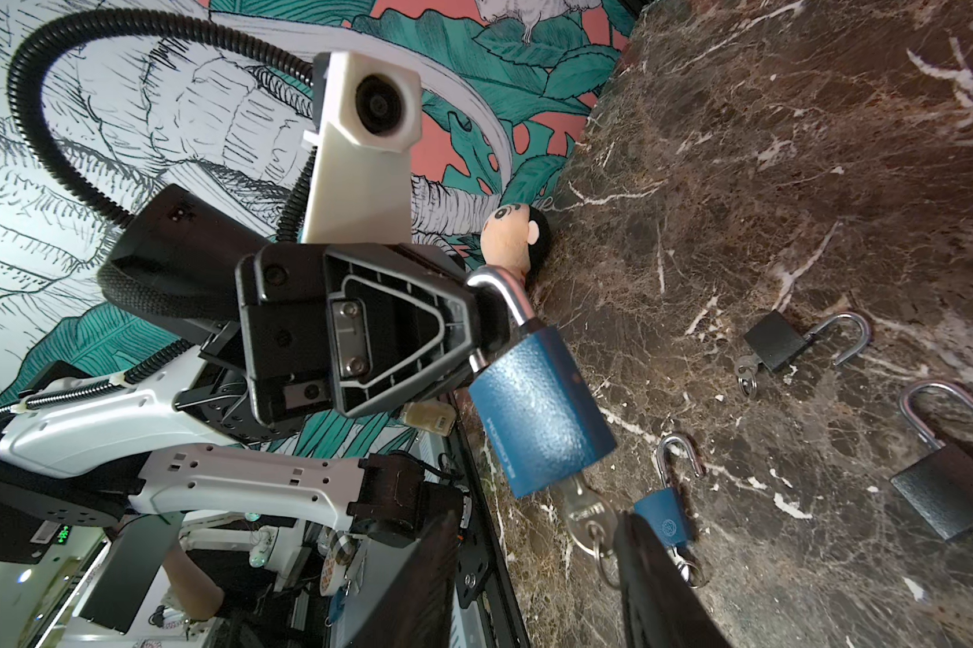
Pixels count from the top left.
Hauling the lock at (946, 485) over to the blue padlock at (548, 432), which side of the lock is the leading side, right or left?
left
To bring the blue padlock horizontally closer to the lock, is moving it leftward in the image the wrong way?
yes
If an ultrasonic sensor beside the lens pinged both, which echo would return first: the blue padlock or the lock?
the blue padlock
